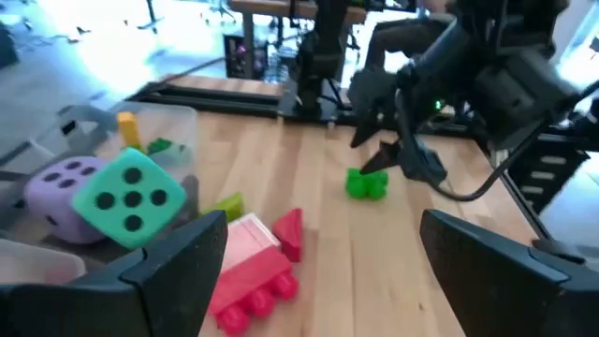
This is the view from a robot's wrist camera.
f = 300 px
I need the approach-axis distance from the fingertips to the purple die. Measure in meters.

0.207 meters ahead.

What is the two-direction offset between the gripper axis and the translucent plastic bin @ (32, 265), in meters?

Move 0.273 meters to the left and 0.130 meters down.

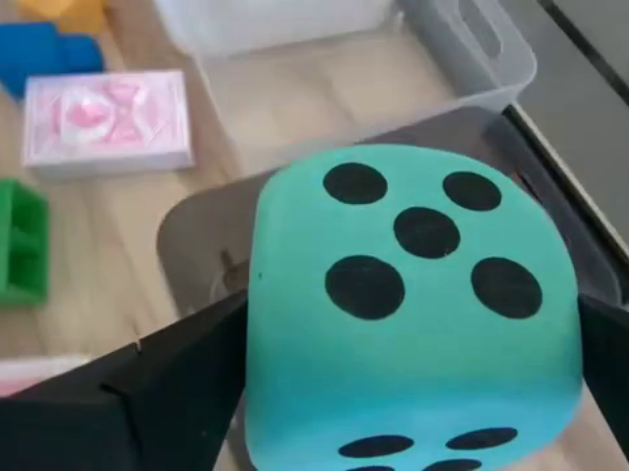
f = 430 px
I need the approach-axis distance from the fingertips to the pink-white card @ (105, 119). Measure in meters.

0.178 meters ahead.

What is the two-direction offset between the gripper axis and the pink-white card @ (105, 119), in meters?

Move 0.180 meters to the left and 0.031 meters up.

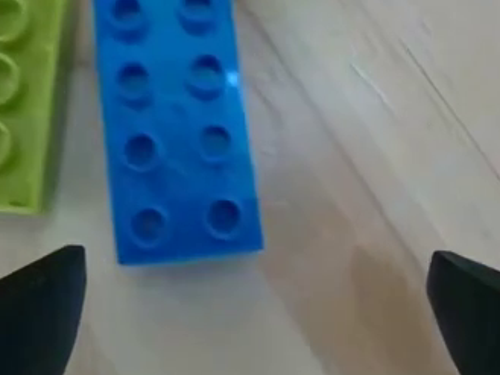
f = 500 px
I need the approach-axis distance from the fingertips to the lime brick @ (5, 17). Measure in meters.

0.034 meters ahead.

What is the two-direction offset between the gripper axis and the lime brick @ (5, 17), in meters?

Move 0.062 meters to the left and 0.051 meters up.

